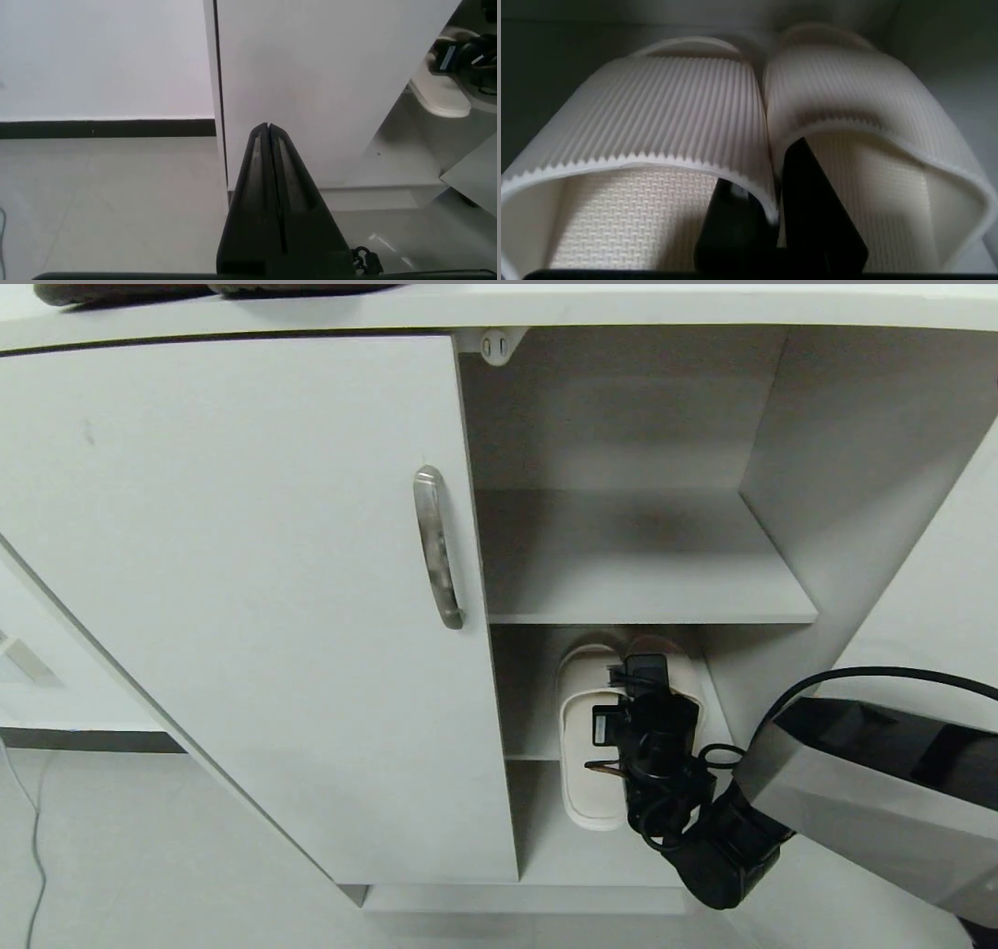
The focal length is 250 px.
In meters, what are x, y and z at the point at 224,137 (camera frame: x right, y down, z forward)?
(-0.032, -0.006, 0.366)

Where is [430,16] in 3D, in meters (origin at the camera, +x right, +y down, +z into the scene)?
(0.178, -0.121, 0.242)

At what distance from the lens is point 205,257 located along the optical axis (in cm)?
54.5

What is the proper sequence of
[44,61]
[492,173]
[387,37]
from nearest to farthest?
[387,37] → [492,173] → [44,61]

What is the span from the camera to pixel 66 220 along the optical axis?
579mm

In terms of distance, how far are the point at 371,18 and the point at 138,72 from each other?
19.39 inches

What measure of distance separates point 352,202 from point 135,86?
0.599m

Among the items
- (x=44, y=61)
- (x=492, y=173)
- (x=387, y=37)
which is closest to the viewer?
(x=387, y=37)

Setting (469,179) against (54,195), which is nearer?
(469,179)

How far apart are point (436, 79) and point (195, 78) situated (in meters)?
0.457

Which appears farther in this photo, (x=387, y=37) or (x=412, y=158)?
(x=412, y=158)

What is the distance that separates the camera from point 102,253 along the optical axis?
21.29 inches

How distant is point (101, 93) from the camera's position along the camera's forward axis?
1.995ft

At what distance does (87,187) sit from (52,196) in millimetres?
80

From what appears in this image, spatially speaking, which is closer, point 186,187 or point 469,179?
point 469,179

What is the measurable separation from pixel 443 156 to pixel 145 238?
2.196 ft

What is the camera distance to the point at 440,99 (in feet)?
1.114

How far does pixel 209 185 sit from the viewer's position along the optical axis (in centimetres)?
64.4

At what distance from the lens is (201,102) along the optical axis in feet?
2.104

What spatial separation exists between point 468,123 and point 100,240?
0.789 meters

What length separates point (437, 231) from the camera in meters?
0.604

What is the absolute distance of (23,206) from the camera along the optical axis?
596 mm

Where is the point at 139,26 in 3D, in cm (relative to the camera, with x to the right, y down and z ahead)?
(-21.0, -22.6, 49.2)
